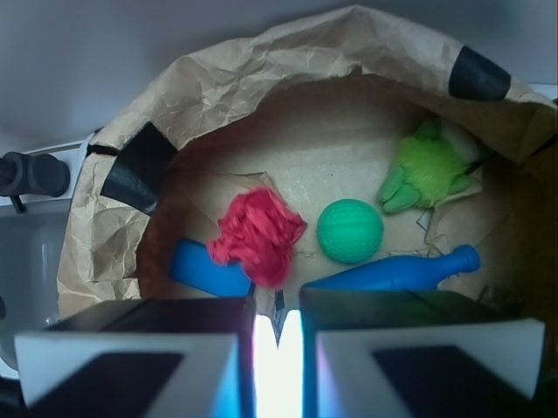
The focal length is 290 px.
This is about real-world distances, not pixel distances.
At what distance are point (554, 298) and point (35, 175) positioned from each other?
1.278 ft

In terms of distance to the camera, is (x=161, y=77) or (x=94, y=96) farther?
(x=94, y=96)

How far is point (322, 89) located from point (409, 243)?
0.11m

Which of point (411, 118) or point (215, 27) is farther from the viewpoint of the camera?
point (411, 118)

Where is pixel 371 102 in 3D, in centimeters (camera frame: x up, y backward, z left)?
(6.6, -17.8, -5.7)

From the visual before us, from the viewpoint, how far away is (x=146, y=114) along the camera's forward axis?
0.12m

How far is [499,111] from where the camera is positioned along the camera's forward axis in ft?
0.33

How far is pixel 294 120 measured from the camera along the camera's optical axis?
19.1 cm

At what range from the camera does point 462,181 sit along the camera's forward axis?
0.530 feet

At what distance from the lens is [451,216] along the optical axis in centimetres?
18.4

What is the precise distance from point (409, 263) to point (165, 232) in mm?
167

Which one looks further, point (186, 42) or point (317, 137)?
point (317, 137)

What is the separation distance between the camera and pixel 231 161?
0.20 m

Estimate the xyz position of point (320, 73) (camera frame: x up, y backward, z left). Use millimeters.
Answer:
(59, -127, -18)

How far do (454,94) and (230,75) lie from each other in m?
0.09

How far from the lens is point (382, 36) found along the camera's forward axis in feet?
0.36

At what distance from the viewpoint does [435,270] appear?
16.3 centimetres

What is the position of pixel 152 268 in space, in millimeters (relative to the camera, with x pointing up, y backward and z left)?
(-45, -211, 95)

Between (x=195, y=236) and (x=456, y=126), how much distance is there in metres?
0.18

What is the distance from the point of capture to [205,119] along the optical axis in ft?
0.45

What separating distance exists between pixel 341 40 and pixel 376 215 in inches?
3.77
